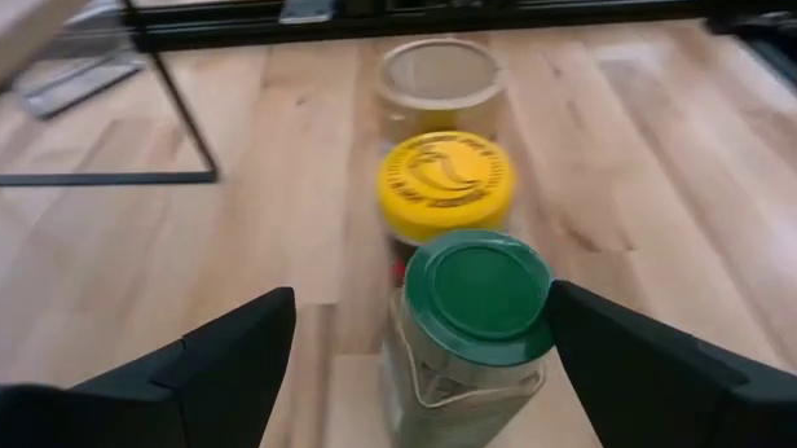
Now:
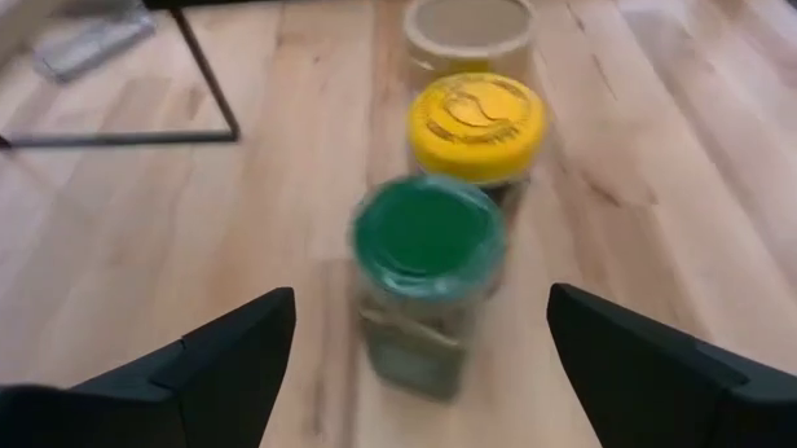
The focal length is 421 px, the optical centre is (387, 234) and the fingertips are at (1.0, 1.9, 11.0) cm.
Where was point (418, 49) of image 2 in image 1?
[387, 101]
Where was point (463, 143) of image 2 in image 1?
[433, 205]
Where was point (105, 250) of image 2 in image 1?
[74, 288]
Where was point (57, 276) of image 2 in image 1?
[22, 316]
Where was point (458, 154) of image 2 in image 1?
[427, 217]
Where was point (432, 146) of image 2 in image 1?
[401, 209]
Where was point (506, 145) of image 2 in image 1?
[476, 207]
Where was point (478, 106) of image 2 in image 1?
[447, 166]
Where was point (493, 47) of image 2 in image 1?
[462, 98]
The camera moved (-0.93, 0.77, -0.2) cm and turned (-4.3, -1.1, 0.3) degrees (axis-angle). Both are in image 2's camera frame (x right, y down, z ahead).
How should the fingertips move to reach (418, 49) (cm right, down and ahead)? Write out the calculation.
Same point in image 1: (387, 101)
Lens distortion: small
Corrected for the turn = (387, 101) rotated by (4.3, 1.1, -0.3) degrees = (394, 65)
Disparity in x = 394 − 418 = -24 px
Pixels from centre = 394 − 387 = 7 px
Depth = (focal length × move right − pixels from centre × move ahead) ÷ disparity = (421 × (-0.93) − 7 × (-0.2)) ÷ (-24) = (-391.53 − (-1.4)) ÷ (-24) = -390.13 ÷ (-24) = 16.3 cm
Right of the camera = (x − centre x) × depth ÷ focal length = (418 − 387) × 16.3 ÷ 421 = 1.2 cm
Down from the camera = (y − centre y) × depth ÷ focal length = (49 − 234) × 16.3 ÷ 421 = -7.2 cm
Offset = (right, down, depth) − fingertips = (1.2, -7.2, 16.3) − (1.0, 1.9, 11.0) = (0.2, -9.1, 5.3) cm
Between the fingers? no
